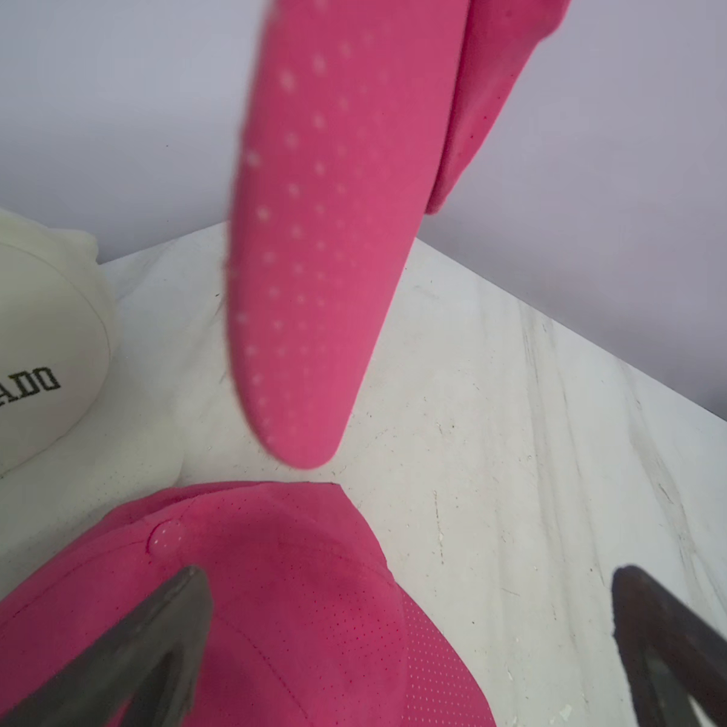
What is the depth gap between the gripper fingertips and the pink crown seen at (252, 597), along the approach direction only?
About 65 millimeters.
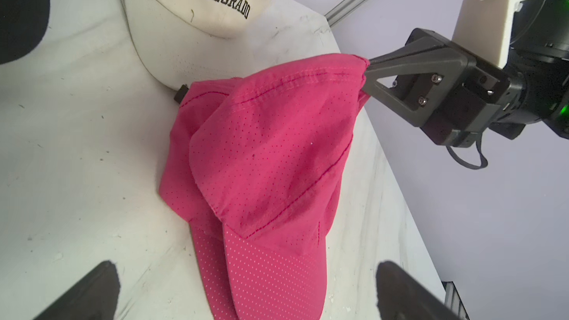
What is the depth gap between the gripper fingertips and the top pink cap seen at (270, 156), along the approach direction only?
About 92 millimeters.
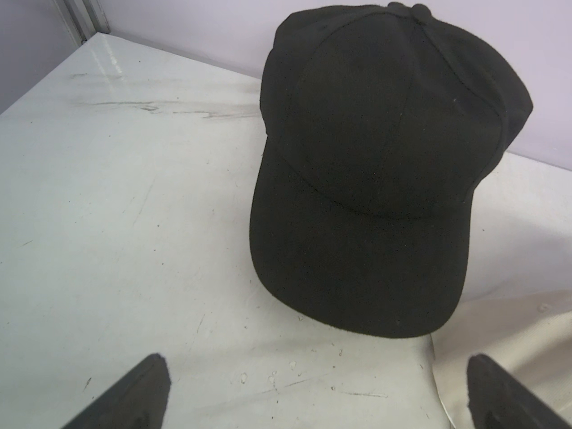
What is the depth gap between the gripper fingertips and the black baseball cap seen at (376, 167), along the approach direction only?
About 129 millimeters.
